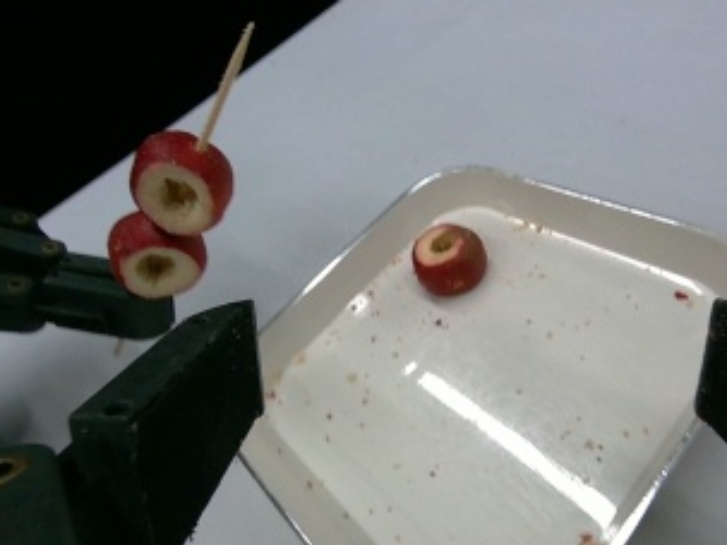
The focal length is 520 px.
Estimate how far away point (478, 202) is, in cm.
23.7
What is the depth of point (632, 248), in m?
0.19
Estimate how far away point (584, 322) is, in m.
0.18
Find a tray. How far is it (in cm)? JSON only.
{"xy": [471, 433], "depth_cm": 16.8}
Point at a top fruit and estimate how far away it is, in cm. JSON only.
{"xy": [183, 174], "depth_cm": 14.8}
